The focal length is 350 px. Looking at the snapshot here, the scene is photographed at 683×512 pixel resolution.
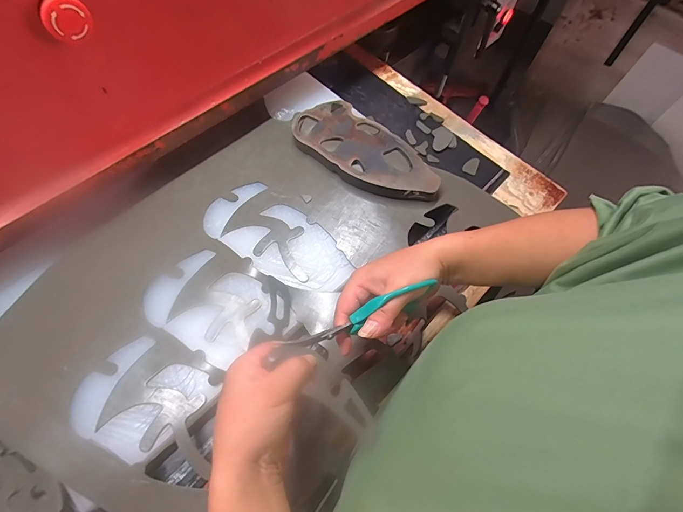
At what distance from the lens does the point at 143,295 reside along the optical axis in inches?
17.21

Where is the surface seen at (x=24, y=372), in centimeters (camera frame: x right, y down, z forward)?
(-34.9, 12.8, 38.4)

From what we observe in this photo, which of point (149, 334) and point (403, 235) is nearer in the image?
point (149, 334)

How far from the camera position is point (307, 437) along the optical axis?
0.38 metres

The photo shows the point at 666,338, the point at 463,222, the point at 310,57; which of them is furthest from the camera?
the point at 310,57

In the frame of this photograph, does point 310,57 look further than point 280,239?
Yes

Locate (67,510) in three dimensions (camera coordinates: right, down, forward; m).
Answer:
(-0.278, 0.258, 0.354)

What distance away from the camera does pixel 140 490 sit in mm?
349

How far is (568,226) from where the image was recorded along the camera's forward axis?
13.56 inches

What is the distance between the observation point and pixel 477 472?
0.20m

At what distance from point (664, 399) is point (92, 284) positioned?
53.9 centimetres

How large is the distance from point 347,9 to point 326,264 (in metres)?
0.44

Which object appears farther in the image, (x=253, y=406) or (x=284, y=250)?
(x=284, y=250)

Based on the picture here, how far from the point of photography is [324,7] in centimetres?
55.6

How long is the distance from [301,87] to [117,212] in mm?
379

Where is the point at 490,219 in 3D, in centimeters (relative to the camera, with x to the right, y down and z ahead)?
(22.1, -5.4, 51.9)

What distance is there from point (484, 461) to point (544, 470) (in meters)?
0.03

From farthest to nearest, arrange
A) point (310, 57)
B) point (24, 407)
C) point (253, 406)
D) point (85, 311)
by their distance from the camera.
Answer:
point (310, 57) > point (85, 311) > point (24, 407) > point (253, 406)

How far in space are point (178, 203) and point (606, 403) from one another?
0.51 m

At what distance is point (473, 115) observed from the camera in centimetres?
115.1

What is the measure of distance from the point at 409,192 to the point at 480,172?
188 mm

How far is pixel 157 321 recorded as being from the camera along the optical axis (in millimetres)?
424

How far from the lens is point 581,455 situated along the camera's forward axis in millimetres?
172
